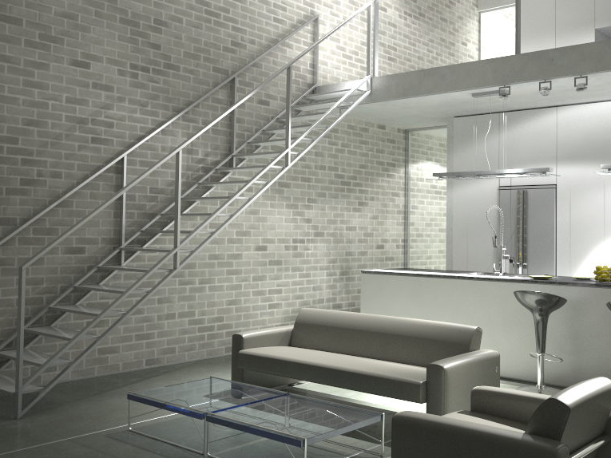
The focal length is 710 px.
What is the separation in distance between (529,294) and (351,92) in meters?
3.36

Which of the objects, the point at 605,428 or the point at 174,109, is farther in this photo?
the point at 174,109

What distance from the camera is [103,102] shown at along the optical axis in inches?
269

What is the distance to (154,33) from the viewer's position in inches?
286

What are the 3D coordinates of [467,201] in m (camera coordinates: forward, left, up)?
(9.33, -2.15, 0.37)

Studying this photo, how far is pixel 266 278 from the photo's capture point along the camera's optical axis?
8536mm

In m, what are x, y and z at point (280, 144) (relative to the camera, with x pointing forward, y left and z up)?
(8.15, 0.28, 0.98)

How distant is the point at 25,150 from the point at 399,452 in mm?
4443

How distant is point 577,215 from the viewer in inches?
329

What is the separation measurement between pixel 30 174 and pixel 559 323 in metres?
4.99

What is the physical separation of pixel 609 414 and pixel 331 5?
7.16 m

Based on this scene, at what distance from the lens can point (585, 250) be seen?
8.29m

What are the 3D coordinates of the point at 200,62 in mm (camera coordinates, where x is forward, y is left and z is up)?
(7727, 1154, 1824)

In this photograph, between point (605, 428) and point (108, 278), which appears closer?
point (605, 428)

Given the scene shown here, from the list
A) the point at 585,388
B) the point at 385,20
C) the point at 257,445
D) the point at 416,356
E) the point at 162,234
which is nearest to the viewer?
the point at 585,388

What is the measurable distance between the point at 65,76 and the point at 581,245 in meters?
5.99

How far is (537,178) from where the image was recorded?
8697mm

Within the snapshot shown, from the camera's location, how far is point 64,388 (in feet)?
20.9

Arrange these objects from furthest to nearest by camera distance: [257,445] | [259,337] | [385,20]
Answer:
[385,20] → [259,337] → [257,445]

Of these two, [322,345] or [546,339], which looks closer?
[322,345]

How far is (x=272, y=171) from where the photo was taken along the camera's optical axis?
860 cm

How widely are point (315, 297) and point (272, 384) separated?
2991 mm

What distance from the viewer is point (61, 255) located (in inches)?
258
